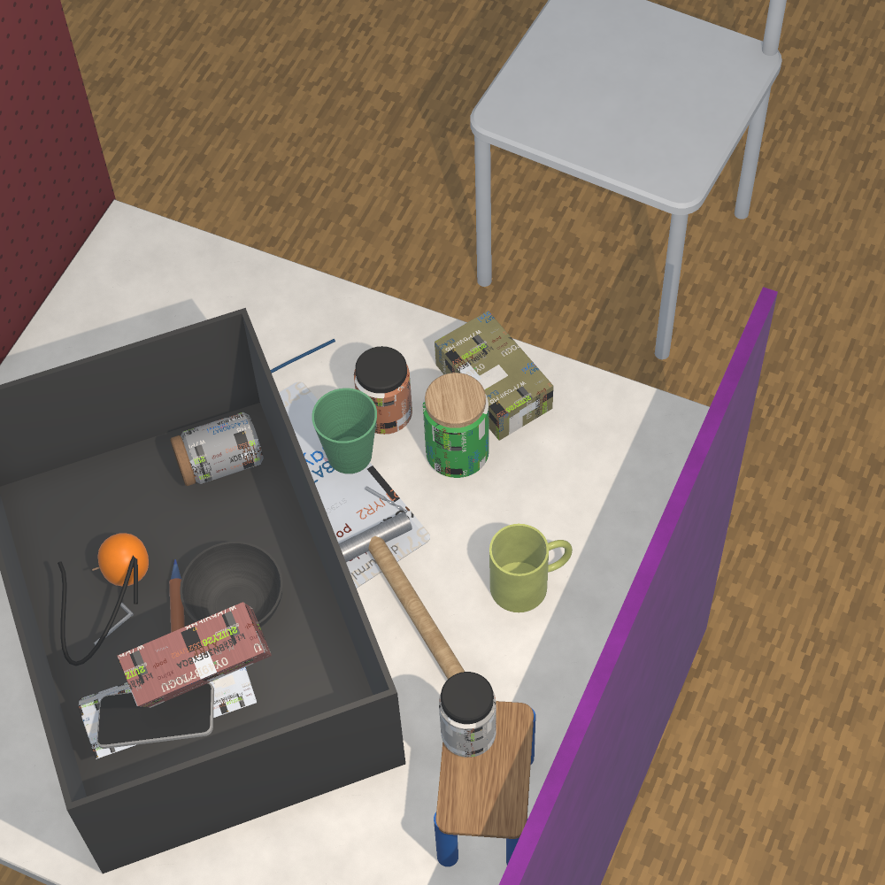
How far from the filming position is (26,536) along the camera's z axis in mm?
2535

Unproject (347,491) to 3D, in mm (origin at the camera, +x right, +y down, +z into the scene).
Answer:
(-132, 68, 2560)

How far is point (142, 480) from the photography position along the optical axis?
8.454 feet

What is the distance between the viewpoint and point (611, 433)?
2.600m

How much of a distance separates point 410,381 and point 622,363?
1012 mm

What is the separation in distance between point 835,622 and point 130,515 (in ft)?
4.275

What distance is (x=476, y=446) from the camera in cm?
250.9

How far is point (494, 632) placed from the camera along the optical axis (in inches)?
96.11

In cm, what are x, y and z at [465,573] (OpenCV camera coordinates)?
(3.2, 17.8, 248.8)

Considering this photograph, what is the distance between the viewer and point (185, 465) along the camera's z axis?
251.4 centimetres

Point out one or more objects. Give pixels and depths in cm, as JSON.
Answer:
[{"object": "bowl", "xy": [232, 581], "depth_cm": 248.3}, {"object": "jar", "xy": [217, 449], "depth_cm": 251.7}]

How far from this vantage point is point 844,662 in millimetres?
3151

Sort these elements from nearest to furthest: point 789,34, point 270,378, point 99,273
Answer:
point 270,378
point 99,273
point 789,34

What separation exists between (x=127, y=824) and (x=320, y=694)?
1.070ft

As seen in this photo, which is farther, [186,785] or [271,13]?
[271,13]

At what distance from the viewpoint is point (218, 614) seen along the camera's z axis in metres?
2.168

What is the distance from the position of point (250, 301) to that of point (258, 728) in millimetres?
687

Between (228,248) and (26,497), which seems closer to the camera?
(26,497)
